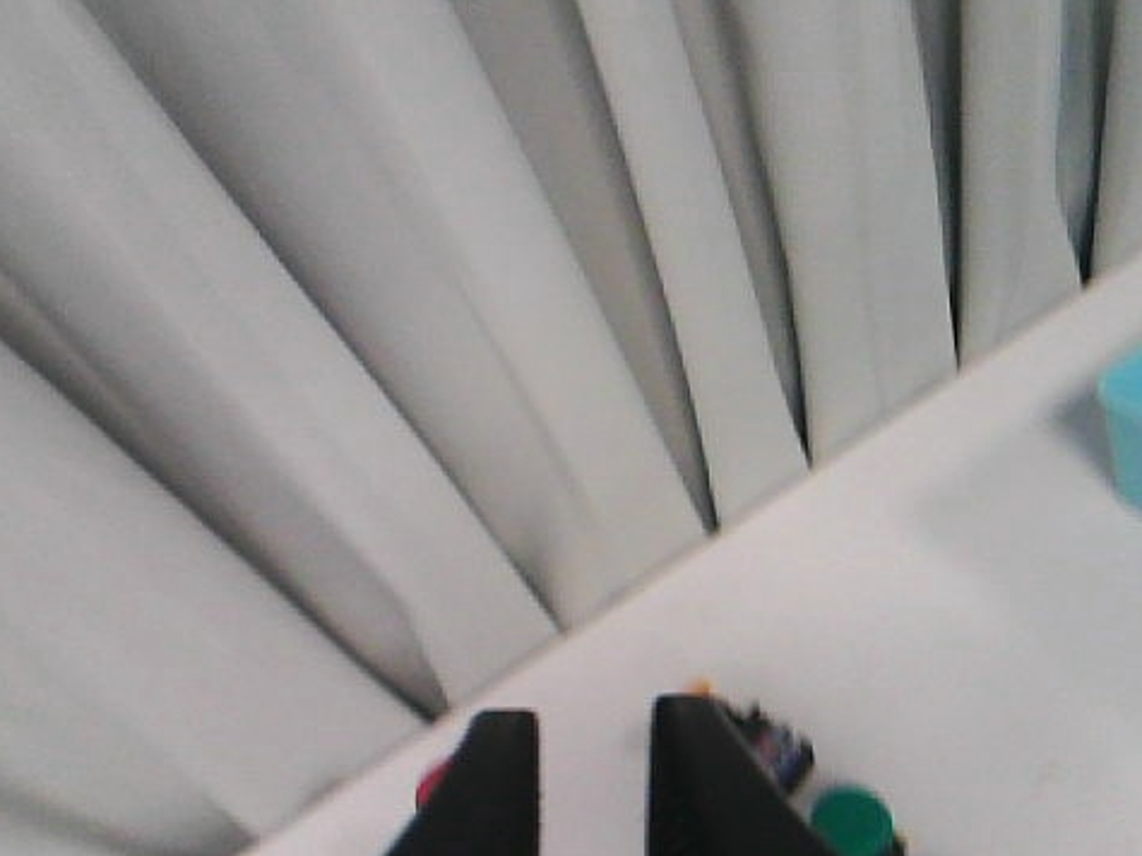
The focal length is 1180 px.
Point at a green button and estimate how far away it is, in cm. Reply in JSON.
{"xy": [852, 821], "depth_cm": 56.5}
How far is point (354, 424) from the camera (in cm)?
55.9
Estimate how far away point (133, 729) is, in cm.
62.6
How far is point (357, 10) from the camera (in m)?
0.43
